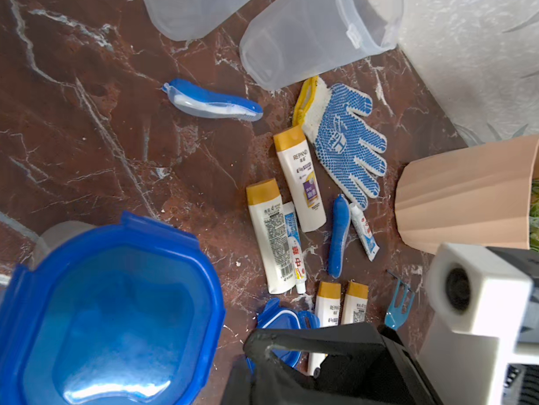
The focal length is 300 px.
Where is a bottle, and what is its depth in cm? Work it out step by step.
Position in the image: (290, 141)
Edge pixels: (286, 130), (317, 228)
Apparent span = √((317 − 286)² + (228 − 130)²) = 103 px
Real span ≈ 11.8 cm
Depth = focal length × real span / apparent span = 300 × 11.8 / 103 = 34.4 cm
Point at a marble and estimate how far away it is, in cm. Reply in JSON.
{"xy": [7, 125], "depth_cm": 20.4}
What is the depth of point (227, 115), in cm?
30.3
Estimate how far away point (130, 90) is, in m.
0.252
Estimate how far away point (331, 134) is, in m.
0.403
